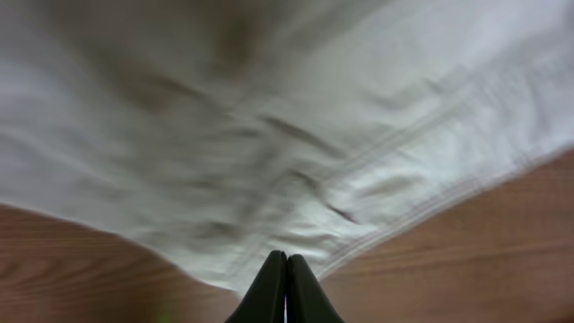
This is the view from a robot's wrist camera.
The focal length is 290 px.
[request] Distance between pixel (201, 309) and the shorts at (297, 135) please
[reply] approx. 206 mm
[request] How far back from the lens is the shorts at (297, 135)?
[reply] approx. 165 mm
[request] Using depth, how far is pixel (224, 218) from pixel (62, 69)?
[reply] approx. 122 mm
